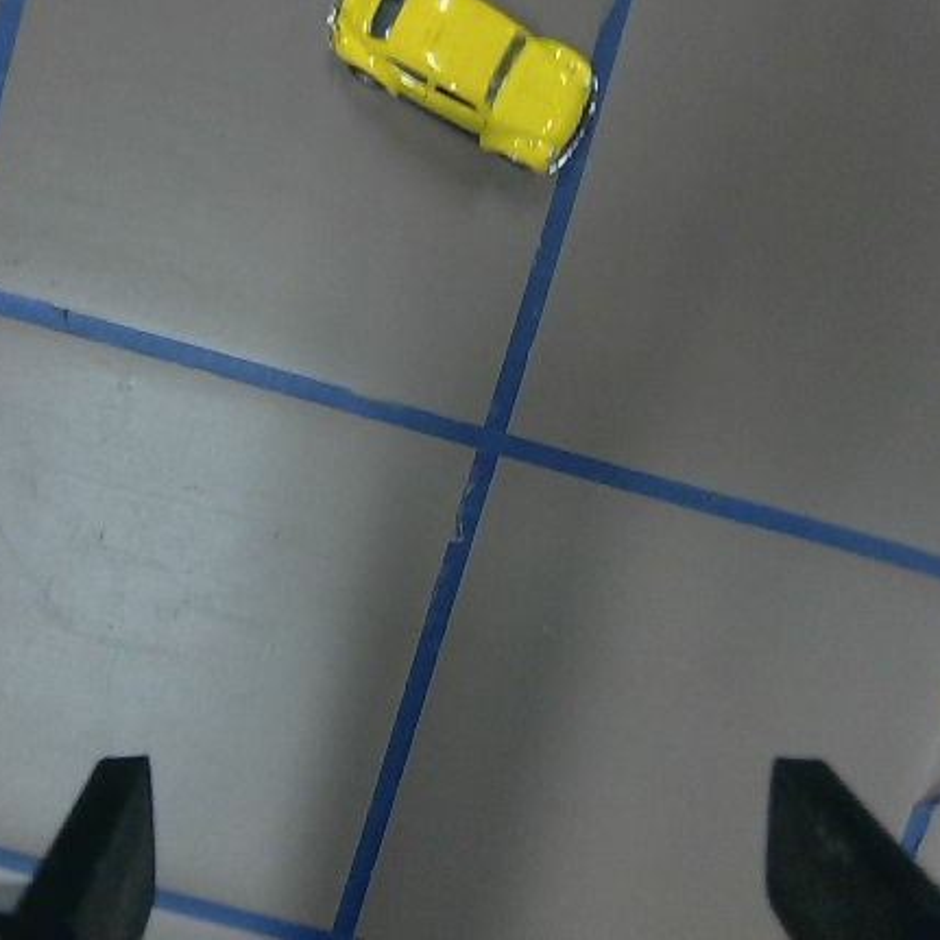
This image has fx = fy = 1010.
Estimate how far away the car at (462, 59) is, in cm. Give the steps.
Real size ≈ 4.6 cm
Edge pixels: (433, 113), (492, 6)
Size in the image = √((492 − 433)² + (113 − 6)²) = 122 px
Depth = focal length × real size / size in the image = 1010 × 4.6 / 122 = 38.1 cm
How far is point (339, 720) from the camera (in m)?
0.453
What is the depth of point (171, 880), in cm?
46.0
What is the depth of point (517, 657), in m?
0.452
